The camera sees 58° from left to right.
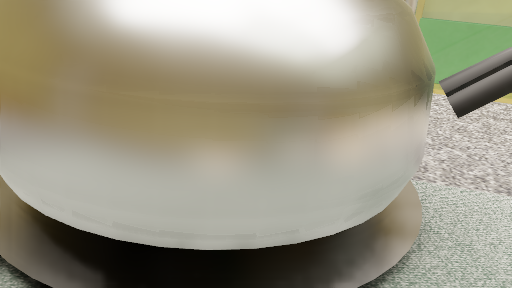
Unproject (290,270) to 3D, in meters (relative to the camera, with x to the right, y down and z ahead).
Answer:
(0.045, 0.164, 0.603)

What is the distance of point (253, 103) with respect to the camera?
45.9cm

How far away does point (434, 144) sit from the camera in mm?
1152

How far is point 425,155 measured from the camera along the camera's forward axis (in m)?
1.08

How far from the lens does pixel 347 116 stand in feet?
1.64

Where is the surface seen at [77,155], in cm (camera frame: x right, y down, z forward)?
(-18.8, 1.2, 48.9)

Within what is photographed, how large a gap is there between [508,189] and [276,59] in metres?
0.71

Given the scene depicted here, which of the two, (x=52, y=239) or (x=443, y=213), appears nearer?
(x=52, y=239)

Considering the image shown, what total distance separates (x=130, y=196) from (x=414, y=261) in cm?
42.8

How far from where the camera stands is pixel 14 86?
19.94 inches

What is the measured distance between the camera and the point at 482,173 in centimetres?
101.0

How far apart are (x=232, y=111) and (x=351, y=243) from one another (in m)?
0.32

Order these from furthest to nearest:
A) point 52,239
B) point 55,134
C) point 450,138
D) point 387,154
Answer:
point 450,138, point 52,239, point 387,154, point 55,134

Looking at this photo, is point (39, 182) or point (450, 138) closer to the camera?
point (39, 182)

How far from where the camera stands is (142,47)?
18.17 inches

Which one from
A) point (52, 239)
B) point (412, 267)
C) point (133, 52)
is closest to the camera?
point (133, 52)

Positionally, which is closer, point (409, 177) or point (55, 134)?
point (55, 134)

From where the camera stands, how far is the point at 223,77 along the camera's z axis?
45.8cm

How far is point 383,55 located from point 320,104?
116 mm

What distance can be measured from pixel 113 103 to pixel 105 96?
10 millimetres

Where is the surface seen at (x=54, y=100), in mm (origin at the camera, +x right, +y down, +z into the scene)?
(-209, -45, 480)

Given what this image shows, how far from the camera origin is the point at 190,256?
2.014ft

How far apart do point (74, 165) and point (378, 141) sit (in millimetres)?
341
